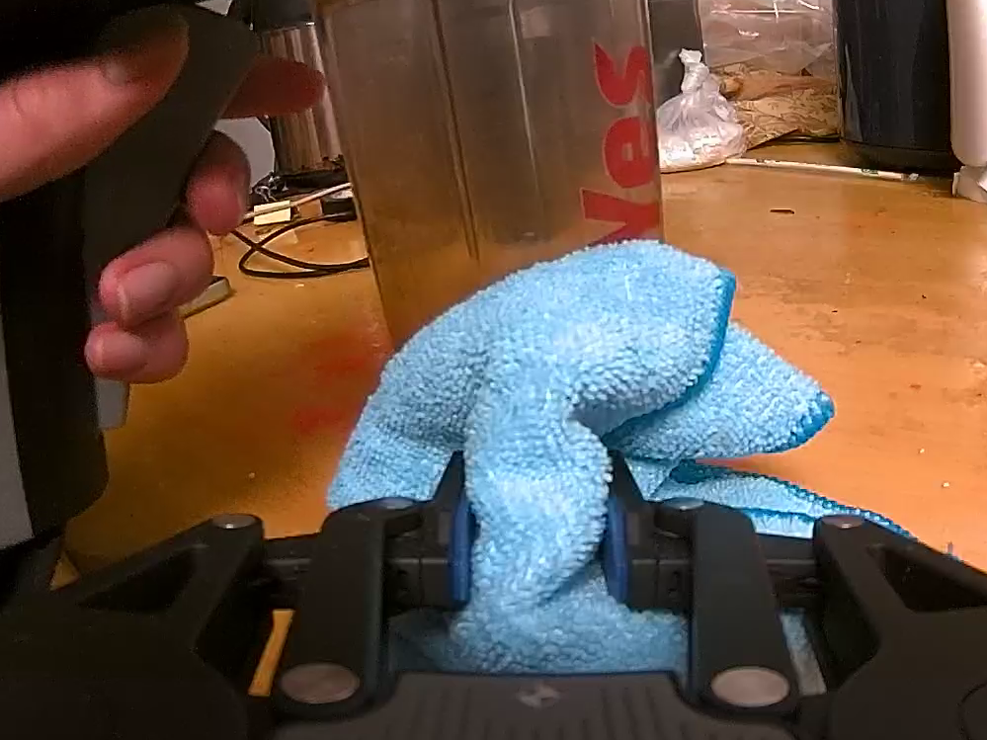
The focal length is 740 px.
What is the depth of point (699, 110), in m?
0.629
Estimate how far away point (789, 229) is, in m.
0.416
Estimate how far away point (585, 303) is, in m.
0.127
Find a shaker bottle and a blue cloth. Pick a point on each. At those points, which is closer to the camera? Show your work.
Shaker bottle: at (485, 40), depth ≈ 15.2 cm
Blue cloth: at (616, 347), depth ≈ 11.7 cm
Depths: 11.7 < 15.2
Closer: blue cloth
